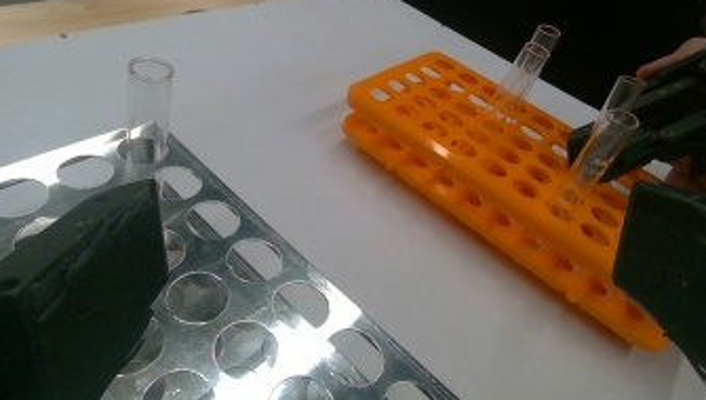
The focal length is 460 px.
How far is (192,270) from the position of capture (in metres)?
0.148

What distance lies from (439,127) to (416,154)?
0.082 ft

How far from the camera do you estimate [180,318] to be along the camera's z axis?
0.135 meters

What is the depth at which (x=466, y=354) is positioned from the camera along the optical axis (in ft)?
0.784

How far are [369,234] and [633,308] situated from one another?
153 millimetres

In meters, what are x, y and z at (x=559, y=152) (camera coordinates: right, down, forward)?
(0.143, -0.033, 0.319)

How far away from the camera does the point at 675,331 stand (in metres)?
0.078

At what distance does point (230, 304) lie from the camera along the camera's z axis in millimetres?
143

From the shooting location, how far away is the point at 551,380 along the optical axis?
0.242 meters

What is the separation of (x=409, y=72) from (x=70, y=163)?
0.811 ft

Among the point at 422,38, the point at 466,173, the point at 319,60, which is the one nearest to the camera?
the point at 466,173

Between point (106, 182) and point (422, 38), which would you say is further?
point (422, 38)

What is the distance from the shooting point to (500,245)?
28.5cm

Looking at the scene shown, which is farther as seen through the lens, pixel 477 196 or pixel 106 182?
pixel 477 196

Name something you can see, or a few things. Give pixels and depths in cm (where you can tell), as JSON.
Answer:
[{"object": "leaning tube", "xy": [599, 150], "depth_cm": 23.7}, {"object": "single clear tube", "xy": [148, 102]}]

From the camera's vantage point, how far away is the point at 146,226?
7.8 centimetres

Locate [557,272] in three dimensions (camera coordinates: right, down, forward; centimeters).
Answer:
(12.0, 4.3, 27.2)

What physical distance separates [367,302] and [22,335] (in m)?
0.201
